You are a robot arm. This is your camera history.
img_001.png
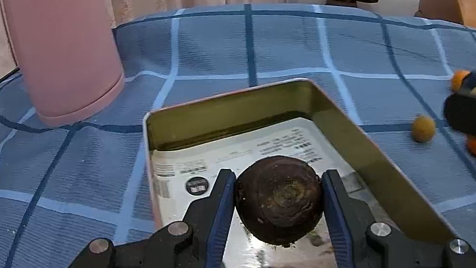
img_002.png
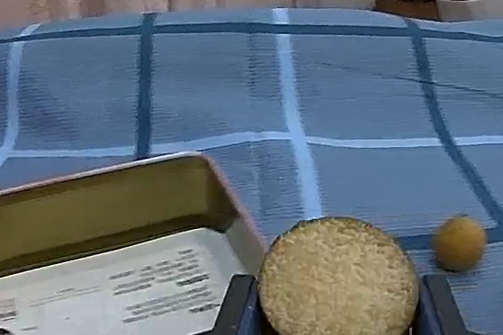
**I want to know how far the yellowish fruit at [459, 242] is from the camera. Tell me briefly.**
260 millimeters.

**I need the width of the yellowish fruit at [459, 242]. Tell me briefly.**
The yellowish fruit at [459, 242]: about 27 millimeters.

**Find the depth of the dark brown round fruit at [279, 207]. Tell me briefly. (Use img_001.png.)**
Depth: 103 millimeters.

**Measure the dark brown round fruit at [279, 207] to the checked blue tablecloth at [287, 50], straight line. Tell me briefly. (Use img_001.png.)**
About 285 millimeters.

